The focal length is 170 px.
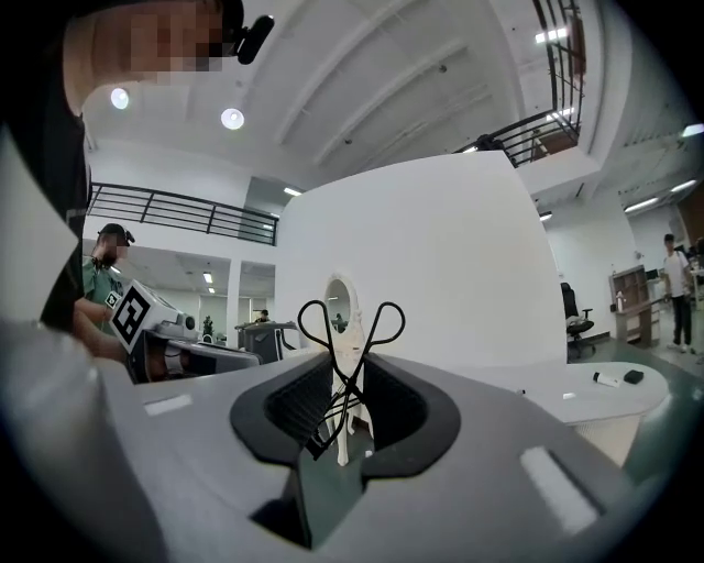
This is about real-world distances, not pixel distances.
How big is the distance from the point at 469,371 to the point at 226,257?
13.019ft

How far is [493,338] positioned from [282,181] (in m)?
5.537

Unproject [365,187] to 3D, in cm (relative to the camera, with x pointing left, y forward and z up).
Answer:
(-13.7, 156.7, 92.6)

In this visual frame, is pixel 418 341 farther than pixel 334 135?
No

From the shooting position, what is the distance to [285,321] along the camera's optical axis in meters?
2.694

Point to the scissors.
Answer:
[348, 382]

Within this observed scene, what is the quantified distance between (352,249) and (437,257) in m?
0.837

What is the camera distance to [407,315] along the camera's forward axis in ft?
3.667

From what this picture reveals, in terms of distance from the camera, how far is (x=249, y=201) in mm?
4041

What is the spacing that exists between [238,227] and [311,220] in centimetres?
222.3

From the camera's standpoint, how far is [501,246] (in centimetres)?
72.1

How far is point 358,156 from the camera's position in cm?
463.8

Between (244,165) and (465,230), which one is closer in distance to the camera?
(465,230)

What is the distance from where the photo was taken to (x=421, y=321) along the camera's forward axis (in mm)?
1035

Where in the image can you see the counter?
(582,405)

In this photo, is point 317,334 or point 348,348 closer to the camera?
point 348,348

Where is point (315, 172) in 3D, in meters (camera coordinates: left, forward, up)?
(1.218, 4.857, 3.495)

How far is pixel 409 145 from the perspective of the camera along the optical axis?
417.3cm

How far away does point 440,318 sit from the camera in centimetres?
94.7
